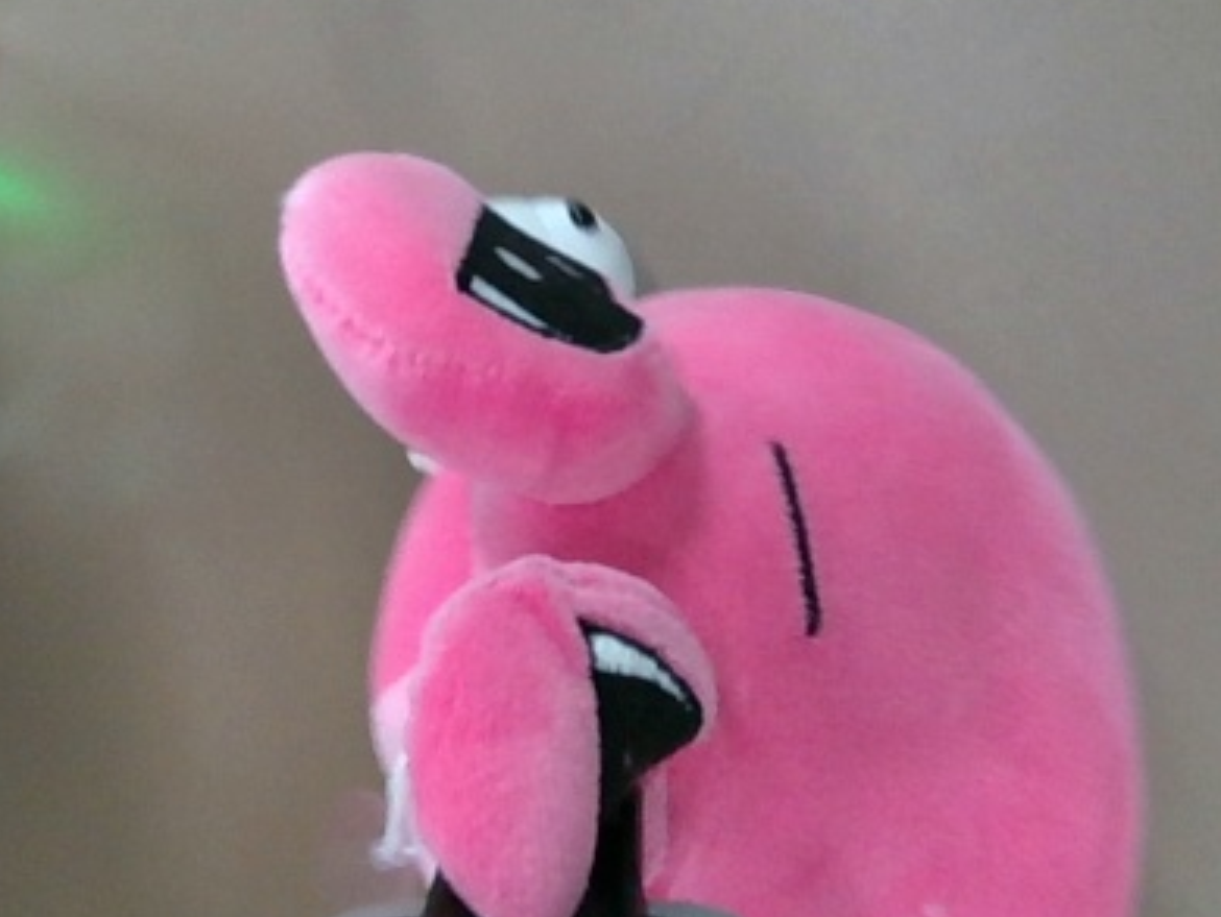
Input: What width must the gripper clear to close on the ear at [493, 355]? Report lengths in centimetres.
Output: 2.7 cm
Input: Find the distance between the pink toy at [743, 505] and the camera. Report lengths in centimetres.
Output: 15.6 cm
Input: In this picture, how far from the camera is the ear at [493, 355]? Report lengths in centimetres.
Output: 12.8 cm
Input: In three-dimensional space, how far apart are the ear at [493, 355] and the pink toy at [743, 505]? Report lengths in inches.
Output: 1.7 in
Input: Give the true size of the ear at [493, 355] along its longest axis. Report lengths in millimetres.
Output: 50 mm
